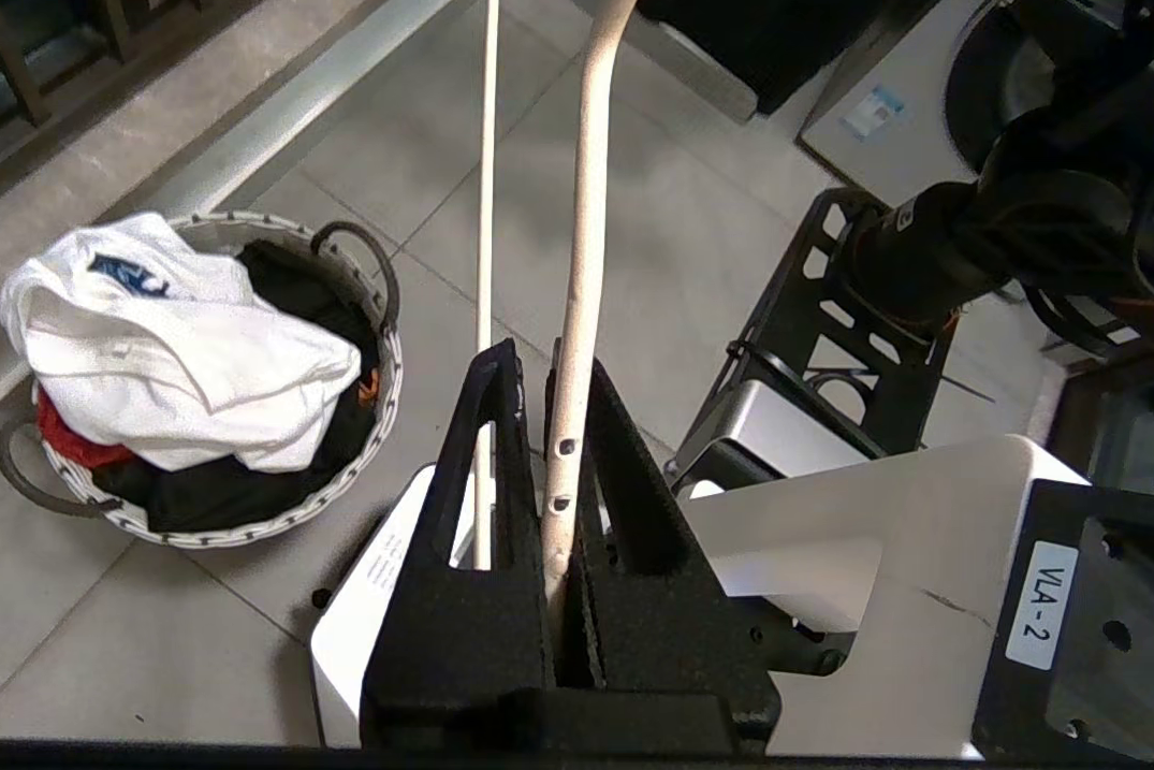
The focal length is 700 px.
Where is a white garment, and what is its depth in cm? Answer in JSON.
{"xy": [186, 374], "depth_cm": 62.3}
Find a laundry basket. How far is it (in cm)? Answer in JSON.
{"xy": [219, 234], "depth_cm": 77.6}
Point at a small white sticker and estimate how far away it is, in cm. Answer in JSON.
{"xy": [1040, 612], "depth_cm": 20.2}
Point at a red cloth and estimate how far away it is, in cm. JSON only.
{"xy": [90, 454], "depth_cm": 67.2}
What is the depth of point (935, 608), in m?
0.232
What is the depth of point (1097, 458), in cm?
133.1
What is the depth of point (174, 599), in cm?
93.5
